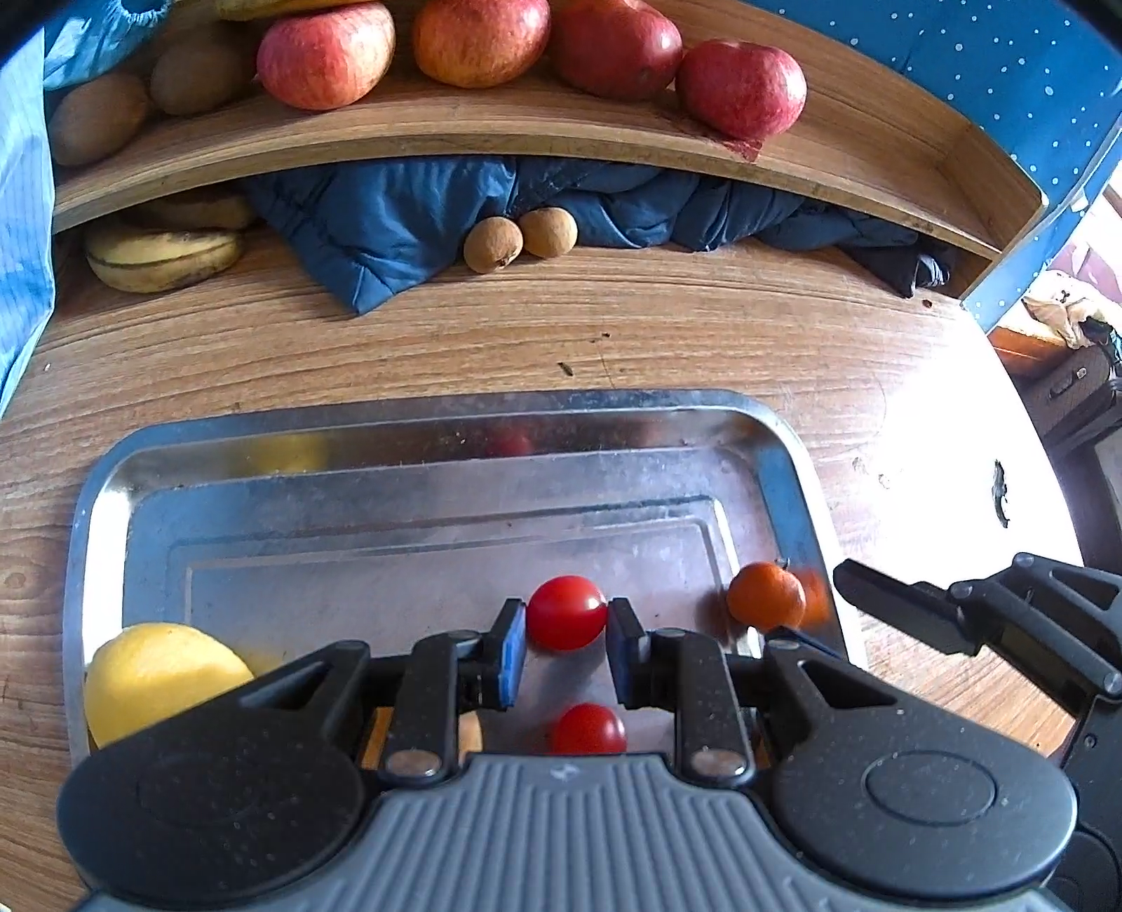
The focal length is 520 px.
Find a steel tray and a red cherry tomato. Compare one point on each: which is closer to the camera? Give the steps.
Steel tray: at (449, 420), depth ≈ 18.4 cm
Red cherry tomato: at (566, 612), depth ≈ 15.0 cm
Compare the depths: 15.0 < 18.4
Answer: red cherry tomato
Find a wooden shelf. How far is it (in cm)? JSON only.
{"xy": [490, 118], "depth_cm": 19.0}
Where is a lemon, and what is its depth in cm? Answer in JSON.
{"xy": [162, 673], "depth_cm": 9.7}
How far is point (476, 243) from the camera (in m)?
0.22
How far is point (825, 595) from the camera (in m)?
0.19
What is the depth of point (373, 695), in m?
0.09
